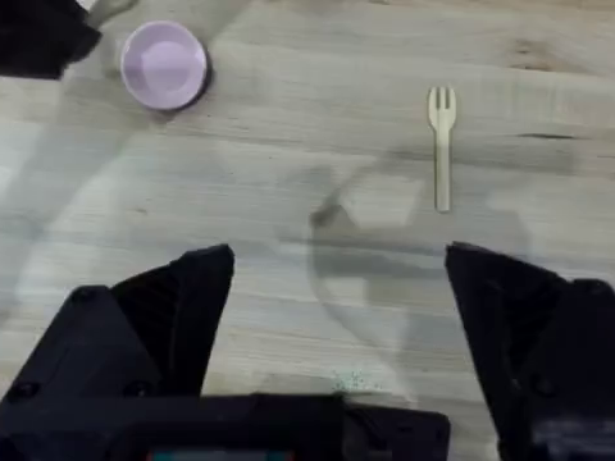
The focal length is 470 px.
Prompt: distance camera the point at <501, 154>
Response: I'd estimate 42.2 cm.

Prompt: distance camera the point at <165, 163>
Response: I'd estimate 45.4 cm.

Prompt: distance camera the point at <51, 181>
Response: I'd estimate 46.7 cm.

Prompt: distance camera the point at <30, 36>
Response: I'd estimate 24.7 cm.

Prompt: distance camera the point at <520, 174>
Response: I'd estimate 42.3 cm.

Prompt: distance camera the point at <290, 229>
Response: I'd estimate 45.0 cm.

